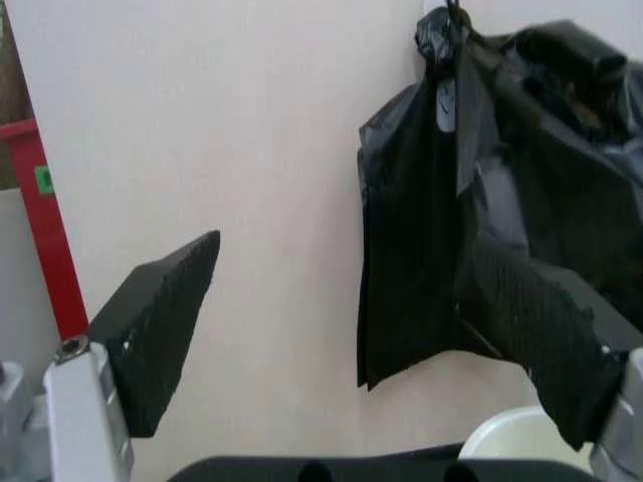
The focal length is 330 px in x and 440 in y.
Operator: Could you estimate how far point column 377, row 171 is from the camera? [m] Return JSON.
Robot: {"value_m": 0.426}
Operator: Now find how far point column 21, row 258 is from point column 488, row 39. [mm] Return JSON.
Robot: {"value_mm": 937}
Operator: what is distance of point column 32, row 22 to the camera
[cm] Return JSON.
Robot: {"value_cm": 44.1}
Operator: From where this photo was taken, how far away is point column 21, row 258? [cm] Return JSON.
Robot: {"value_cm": 69.1}
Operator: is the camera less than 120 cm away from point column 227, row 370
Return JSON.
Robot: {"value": true}
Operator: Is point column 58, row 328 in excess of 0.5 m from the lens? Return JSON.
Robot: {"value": true}
